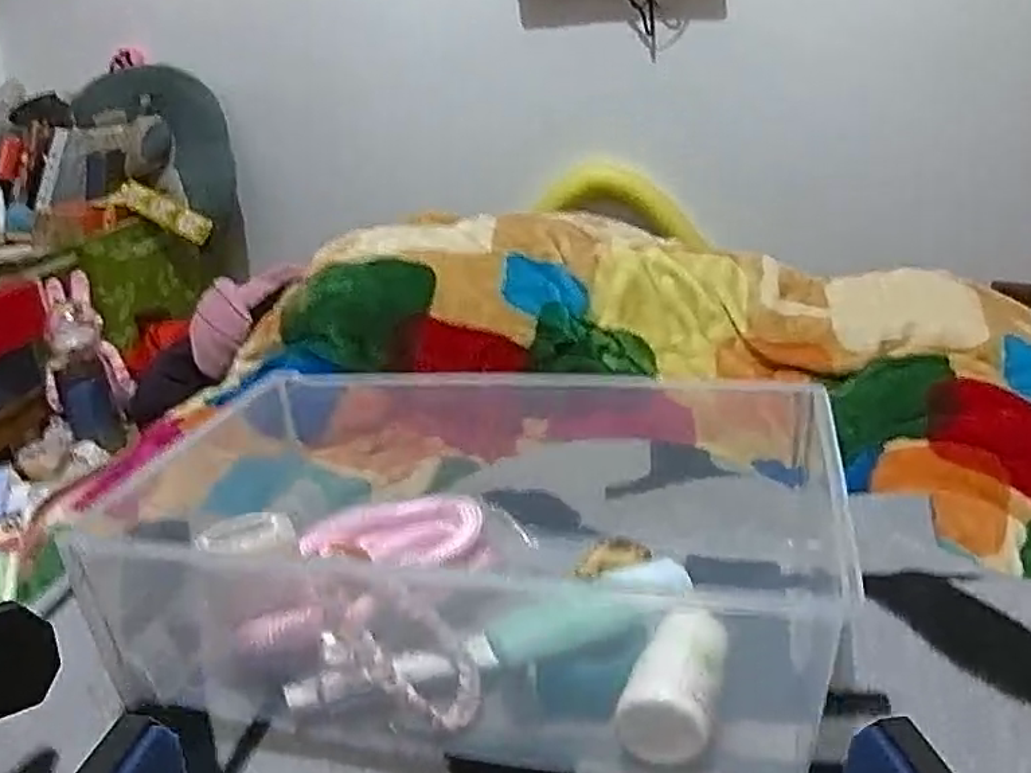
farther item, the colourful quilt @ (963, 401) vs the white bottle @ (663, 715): the colourful quilt
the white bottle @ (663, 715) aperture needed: 2.5 centimetres
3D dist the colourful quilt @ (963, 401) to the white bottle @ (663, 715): 54.0 centimetres
